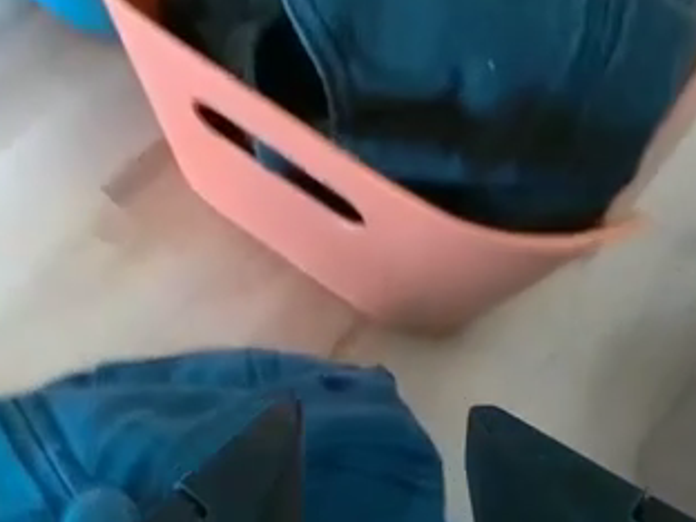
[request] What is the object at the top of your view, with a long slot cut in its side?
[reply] It's a pink plastic basket or bin with dark blue fabric items in it.
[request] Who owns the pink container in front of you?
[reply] I can't tell from the photo who owns the pink container.
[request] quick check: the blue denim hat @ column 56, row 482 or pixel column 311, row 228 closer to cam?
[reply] blue denim hat @ column 56, row 482
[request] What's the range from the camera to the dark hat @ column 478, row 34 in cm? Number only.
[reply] 18.6
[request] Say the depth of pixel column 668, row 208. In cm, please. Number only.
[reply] 35.2
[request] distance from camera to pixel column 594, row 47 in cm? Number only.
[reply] 19.1
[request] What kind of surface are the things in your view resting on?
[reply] They're resting on a pale, light-coloured surface with some faint brownish patches.
